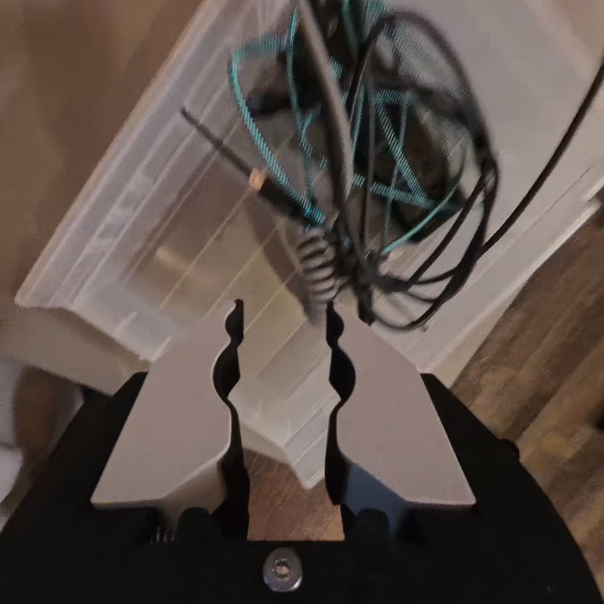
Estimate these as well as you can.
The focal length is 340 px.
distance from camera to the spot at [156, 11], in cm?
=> about 24.5 cm
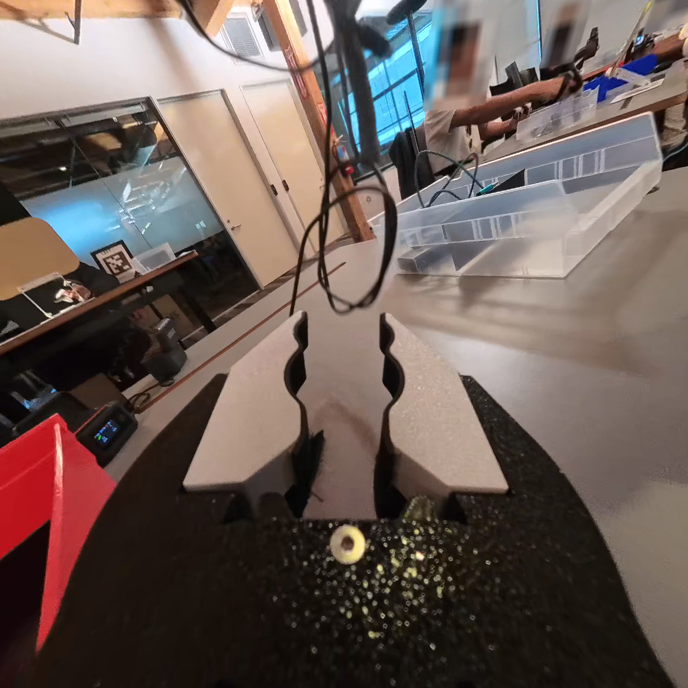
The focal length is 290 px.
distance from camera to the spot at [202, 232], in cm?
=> about 376.1 cm
